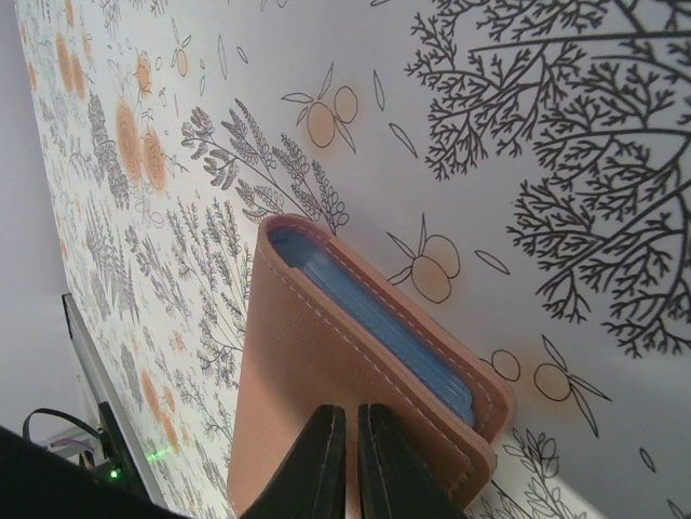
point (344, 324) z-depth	9.6 cm
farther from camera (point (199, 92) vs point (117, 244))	Point (117, 244)
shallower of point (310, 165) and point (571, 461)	Point (571, 461)
